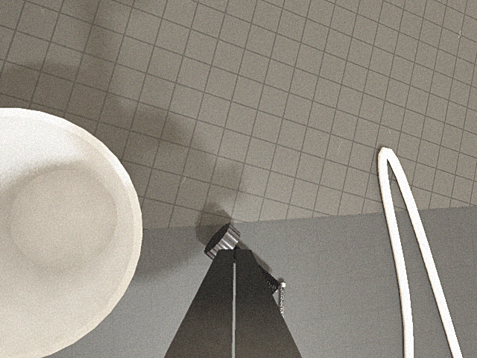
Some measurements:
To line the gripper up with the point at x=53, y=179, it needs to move 0.106 metres to the left.
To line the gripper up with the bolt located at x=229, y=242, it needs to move 0.004 metres to the left.
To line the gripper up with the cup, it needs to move 0.101 metres to the left.
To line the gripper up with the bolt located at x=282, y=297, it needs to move 0.031 metres to the right.
